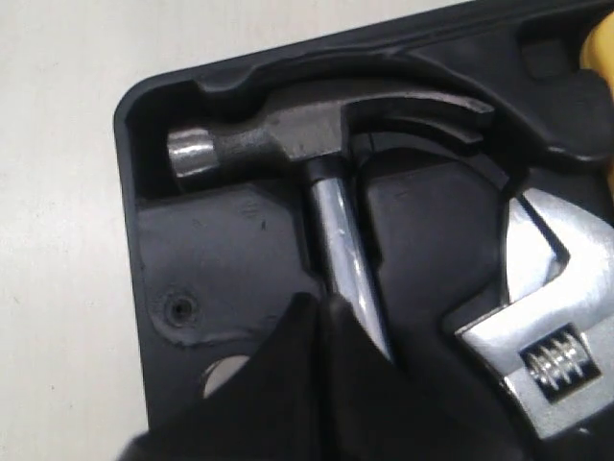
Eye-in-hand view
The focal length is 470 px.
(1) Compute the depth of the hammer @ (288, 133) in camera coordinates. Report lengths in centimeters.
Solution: Estimated at 14.8 centimeters.
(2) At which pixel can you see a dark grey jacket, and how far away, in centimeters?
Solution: I don't see the dark grey jacket anywhere in the frame.
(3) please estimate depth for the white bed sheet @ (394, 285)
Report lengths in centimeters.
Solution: This image doesn't seem to have a white bed sheet in it.
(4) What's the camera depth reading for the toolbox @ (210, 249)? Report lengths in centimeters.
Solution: Looks like 14.2 centimeters.
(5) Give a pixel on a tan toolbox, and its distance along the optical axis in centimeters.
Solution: I don't see a tan toolbox.
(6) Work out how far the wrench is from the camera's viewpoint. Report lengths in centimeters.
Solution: Somewhere near 13.3 centimeters.
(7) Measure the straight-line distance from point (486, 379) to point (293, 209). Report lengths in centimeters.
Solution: About 7.3 centimeters.
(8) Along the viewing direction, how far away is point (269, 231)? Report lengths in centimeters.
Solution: Maybe 14.2 centimeters.
